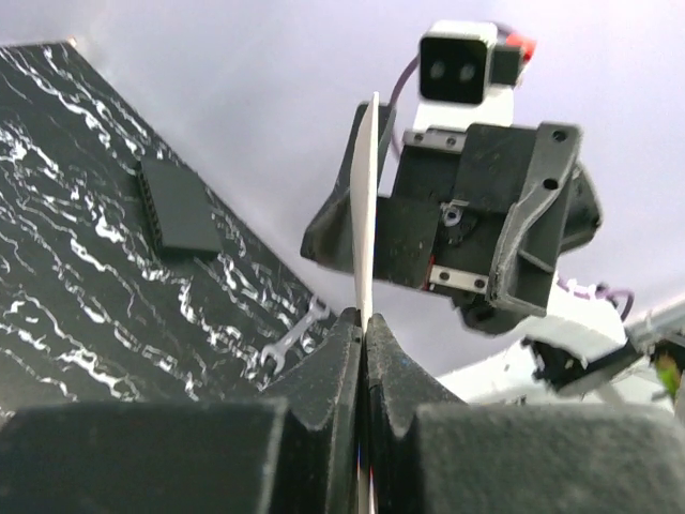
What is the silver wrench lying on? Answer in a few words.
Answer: A black surface with white veins.
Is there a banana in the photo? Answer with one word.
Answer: No
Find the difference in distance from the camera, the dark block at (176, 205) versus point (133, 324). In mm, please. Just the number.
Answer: 131
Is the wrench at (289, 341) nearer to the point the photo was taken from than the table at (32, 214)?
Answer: nope
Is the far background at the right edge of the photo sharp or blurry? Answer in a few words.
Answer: It is blurry.
